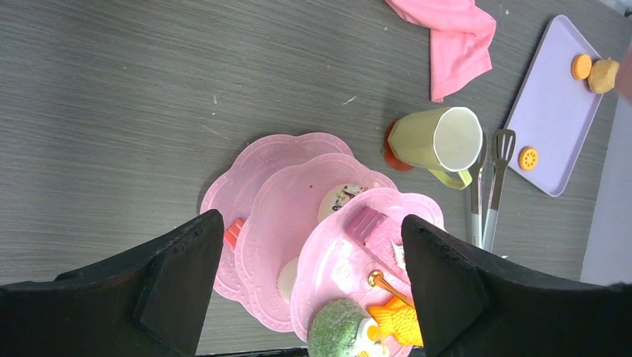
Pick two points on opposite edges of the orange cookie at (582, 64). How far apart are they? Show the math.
Physical size ≈ 4.8 cm
Edges: (582, 54), (582, 79)
Apparent size = 79 - 54 = 25 px
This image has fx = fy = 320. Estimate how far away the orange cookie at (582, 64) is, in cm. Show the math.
Depth = focal length × physical size / apparent size = 320 × 4.8 / 25 = 61.4 cm
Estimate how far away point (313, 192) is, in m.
0.35
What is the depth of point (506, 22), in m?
0.57
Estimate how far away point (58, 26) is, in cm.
33.0
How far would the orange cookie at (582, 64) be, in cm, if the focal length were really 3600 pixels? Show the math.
Depth = focal length × physical size / apparent size = 3600 × 4.8 / 25 = 691.2 cm
